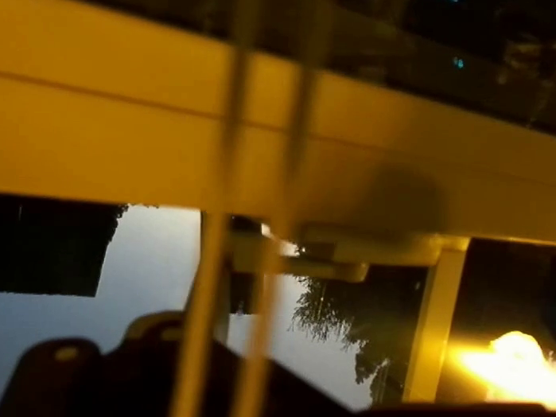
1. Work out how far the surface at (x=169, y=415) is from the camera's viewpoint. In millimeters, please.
116 mm.
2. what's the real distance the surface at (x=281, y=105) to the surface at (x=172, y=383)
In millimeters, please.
58 mm.
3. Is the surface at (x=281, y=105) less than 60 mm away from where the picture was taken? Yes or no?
No.
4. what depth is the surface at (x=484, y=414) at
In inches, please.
3.7 in.
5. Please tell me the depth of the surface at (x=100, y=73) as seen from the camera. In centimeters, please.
9.7 cm.
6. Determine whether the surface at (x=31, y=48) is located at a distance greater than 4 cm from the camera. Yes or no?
Yes.
